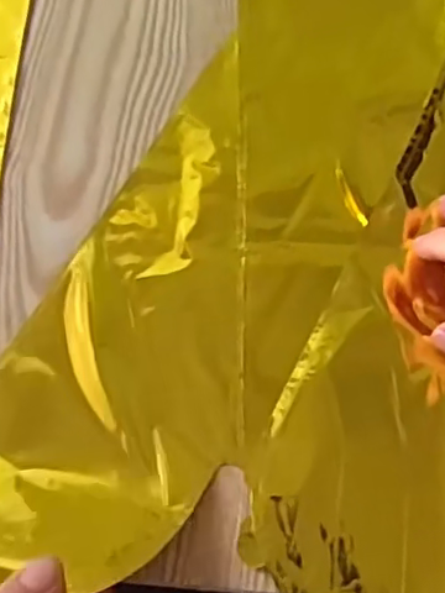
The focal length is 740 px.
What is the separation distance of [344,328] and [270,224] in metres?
0.065

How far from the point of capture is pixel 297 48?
40.7 cm

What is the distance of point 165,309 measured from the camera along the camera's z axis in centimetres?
35.6

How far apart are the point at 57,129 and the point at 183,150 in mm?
68

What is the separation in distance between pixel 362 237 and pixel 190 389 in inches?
4.41

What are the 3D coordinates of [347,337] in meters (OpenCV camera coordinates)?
(0.058, 0.019, 0.344)

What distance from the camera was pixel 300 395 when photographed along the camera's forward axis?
336mm

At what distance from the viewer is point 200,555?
31.3 cm

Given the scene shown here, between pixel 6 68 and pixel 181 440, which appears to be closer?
pixel 181 440

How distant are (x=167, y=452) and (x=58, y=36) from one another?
242 mm

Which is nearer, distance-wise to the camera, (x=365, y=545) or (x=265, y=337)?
(x=365, y=545)

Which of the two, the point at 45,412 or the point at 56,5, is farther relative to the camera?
the point at 56,5

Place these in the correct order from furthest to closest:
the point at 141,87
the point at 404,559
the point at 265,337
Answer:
the point at 141,87 → the point at 265,337 → the point at 404,559

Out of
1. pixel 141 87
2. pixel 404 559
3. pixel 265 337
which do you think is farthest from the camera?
pixel 141 87

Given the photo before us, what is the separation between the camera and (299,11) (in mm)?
414

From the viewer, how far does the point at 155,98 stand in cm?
40.0

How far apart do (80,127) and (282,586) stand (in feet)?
0.808

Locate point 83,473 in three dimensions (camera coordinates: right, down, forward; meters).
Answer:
(-0.059, 0.076, 0.323)

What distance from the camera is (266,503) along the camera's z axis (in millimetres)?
320

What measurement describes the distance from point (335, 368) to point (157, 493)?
0.314 ft

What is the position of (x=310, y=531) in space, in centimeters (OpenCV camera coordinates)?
(3.7, 9.9, 31.6)

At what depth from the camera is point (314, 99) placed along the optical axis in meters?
0.396

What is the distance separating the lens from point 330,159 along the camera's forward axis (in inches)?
15.05
